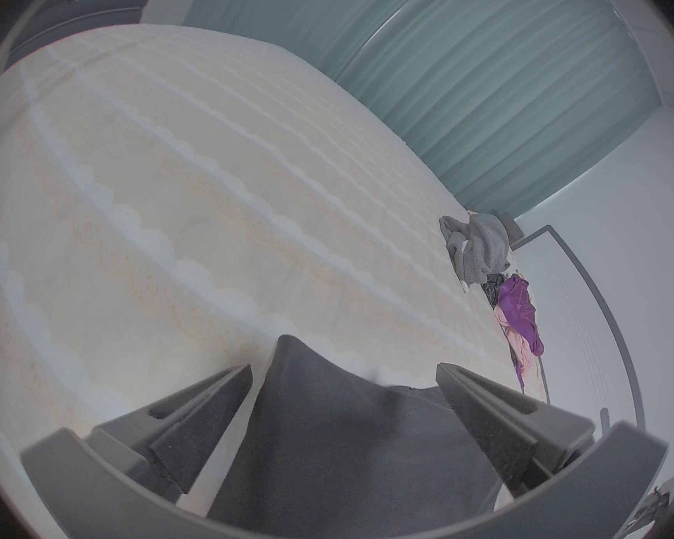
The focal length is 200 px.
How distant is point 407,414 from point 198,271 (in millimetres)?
168

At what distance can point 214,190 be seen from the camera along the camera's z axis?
5.08 inches

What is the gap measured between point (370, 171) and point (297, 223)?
0.783 ft

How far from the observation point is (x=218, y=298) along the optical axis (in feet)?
0.333

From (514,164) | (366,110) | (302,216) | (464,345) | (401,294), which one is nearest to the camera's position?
(302,216)

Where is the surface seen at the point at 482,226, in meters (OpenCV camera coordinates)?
(0.319, -0.096, 0.377)

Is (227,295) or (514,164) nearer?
(227,295)

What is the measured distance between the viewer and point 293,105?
0.296 m

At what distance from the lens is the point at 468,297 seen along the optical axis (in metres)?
0.345

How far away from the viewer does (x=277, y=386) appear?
0.300 ft

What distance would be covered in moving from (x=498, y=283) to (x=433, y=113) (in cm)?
118.9

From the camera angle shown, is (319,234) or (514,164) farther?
(514,164)

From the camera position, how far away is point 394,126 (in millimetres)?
1143

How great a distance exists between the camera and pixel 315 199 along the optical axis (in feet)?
0.641

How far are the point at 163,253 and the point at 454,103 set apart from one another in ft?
5.141

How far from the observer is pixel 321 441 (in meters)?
0.085

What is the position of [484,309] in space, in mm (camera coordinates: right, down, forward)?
(332, 90, 384)

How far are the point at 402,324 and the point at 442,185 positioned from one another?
1066 mm

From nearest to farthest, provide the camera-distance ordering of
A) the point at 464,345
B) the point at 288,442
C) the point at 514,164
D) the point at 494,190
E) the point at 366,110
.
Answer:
the point at 288,442 → the point at 464,345 → the point at 366,110 → the point at 514,164 → the point at 494,190

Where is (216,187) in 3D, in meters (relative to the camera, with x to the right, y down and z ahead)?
(-0.090, -0.061, 0.132)

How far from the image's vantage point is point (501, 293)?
17.61 inches

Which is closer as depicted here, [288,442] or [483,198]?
[288,442]

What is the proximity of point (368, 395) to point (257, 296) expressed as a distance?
0.096 metres
